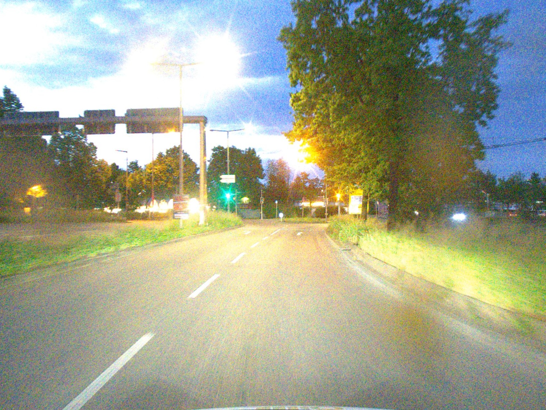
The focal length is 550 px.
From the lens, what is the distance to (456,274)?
870cm

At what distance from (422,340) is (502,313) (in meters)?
1.18

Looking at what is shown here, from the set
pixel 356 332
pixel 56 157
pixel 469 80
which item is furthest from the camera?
pixel 56 157

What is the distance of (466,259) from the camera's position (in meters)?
8.29

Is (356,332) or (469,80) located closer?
(356,332)

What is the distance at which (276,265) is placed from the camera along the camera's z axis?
571 inches

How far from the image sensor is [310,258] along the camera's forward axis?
16880 mm

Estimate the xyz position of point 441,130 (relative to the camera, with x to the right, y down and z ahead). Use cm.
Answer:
(630, -264, 2063)

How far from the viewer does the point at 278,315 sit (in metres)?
7.79

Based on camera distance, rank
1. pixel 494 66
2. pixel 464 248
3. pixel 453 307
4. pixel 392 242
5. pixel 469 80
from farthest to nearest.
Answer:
pixel 469 80 → pixel 494 66 → pixel 392 242 → pixel 464 248 → pixel 453 307

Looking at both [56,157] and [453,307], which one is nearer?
[453,307]

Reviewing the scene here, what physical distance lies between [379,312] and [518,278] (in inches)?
81.2

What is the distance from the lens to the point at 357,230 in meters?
20.7

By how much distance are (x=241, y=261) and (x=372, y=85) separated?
23.4 feet

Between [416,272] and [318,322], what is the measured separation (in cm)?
364

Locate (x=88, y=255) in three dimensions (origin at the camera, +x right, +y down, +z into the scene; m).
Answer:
(-4.62, 1.19, 13.75)

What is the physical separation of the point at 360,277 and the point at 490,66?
916cm

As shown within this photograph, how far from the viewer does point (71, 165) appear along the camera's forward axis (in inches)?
2625

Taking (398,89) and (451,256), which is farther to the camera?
(398,89)

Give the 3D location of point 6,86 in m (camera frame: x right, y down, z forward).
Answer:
(-26.20, -11.03, 53.99)

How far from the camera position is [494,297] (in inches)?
283

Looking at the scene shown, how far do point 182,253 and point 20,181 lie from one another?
49.3 meters

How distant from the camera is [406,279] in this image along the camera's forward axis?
10.5 metres
